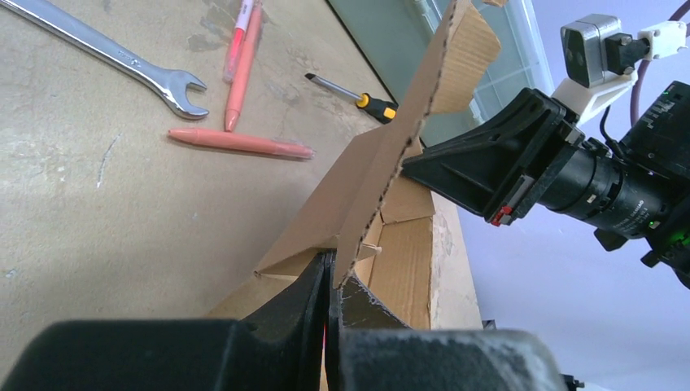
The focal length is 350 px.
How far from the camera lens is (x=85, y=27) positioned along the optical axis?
0.632ft

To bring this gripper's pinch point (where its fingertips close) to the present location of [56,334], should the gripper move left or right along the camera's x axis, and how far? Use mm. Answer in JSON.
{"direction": "left", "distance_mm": 21}

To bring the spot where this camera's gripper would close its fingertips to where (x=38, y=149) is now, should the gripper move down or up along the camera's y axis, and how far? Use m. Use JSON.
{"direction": "up", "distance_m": 0.048}

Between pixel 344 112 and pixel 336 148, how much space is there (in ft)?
0.197

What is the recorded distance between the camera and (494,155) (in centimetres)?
26.7

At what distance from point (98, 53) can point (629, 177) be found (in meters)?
0.370

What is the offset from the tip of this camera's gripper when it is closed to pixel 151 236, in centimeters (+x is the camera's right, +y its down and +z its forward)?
(-10.6, -0.2, 5.1)

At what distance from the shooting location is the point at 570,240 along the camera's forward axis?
2.131 feet

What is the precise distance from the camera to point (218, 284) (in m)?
0.228

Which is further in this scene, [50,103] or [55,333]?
[50,103]

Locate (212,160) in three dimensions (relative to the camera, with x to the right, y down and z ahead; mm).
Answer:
(-98, -27, 247)

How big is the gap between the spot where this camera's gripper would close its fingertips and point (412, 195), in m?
0.174

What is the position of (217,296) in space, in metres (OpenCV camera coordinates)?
(-0.086, 0.063, 0.226)

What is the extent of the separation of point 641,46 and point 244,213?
0.938 ft

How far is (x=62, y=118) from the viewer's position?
177 millimetres

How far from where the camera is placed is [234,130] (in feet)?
0.890

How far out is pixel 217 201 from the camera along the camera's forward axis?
0.243 m

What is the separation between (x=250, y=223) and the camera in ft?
0.861

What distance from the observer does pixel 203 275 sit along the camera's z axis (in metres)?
0.220

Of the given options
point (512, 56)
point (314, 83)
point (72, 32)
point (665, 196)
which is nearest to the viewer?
point (72, 32)

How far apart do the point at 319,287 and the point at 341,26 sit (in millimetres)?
442

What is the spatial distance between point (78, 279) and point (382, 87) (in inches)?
18.24

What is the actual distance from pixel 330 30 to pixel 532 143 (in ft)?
0.995

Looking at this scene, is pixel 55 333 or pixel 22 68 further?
pixel 22 68

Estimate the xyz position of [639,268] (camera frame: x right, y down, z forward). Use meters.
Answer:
(0.495, 0.119, 0.591)

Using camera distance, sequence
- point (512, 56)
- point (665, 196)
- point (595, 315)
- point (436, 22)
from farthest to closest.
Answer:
point (595, 315) > point (512, 56) > point (436, 22) > point (665, 196)

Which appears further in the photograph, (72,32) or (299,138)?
(299,138)
